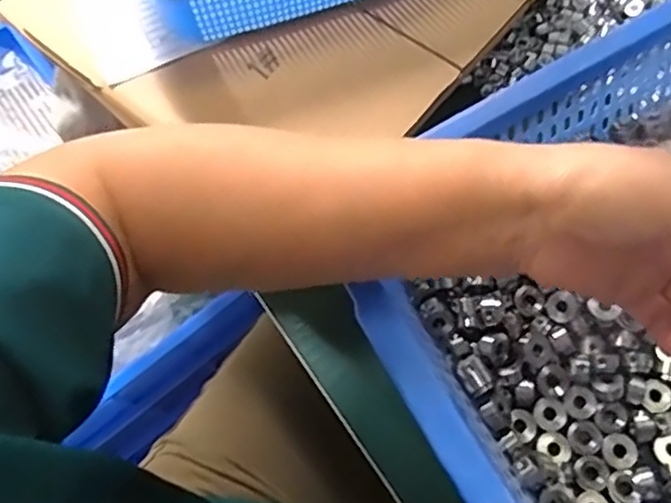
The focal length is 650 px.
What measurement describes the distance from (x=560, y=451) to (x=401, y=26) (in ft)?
0.990

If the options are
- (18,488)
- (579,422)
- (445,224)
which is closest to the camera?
(18,488)

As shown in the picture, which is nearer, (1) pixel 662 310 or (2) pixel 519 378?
(1) pixel 662 310

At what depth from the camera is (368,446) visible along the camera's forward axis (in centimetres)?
43.3

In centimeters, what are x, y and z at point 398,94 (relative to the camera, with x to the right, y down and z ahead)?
(4.5, -11.0, 44.4)

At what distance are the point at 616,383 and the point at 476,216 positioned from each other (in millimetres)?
188

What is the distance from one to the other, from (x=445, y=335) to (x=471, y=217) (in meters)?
0.146

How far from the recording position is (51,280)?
0.263 m

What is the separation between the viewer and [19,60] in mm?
1017

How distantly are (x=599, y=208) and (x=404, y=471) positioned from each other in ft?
0.767

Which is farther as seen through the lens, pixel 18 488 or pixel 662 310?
pixel 662 310

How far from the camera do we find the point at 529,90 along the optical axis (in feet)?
1.230

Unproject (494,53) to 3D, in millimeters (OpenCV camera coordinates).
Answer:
(128, -159, 502)

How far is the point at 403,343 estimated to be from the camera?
0.341m

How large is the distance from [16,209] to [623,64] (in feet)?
1.132

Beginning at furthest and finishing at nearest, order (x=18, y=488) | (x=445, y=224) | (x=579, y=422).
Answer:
(x=579, y=422) > (x=445, y=224) > (x=18, y=488)

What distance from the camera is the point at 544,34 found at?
496 mm

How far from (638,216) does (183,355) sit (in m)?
0.683

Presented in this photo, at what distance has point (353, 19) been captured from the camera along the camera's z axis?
1.528 feet

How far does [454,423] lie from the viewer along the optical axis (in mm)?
321

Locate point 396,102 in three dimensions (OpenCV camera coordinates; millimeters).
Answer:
(44, -104, 441)

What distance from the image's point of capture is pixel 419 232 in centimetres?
28.8
